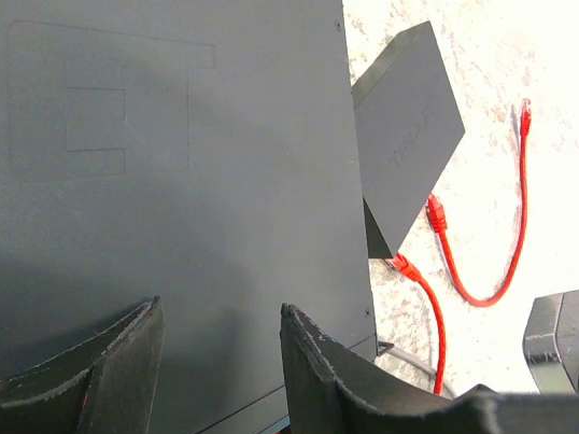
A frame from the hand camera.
The red plug at (434, 209) - right of the hand or not? True or false?
True.
Is the small black box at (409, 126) to the gripper's left or to its right?
Right.
What is the depth value of the red plug at (434, 209)?
Approximately 36.3 centimetres.
Estimate depth: the small black box.
Approximately 29.9 centimetres.
